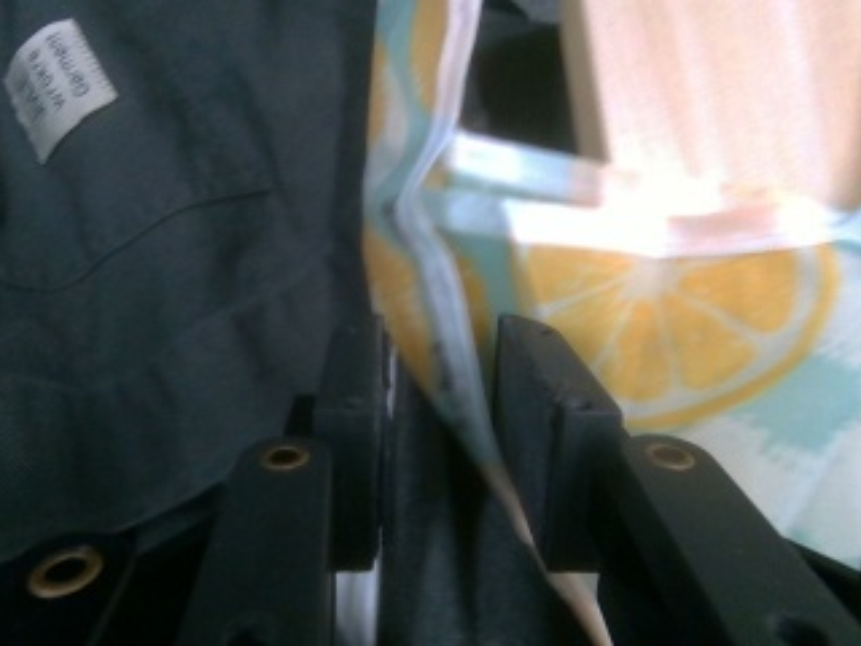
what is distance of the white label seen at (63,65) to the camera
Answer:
From the viewpoint of this photo, the white label seen at (63,65) is 159 mm away.
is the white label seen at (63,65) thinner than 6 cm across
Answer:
Yes
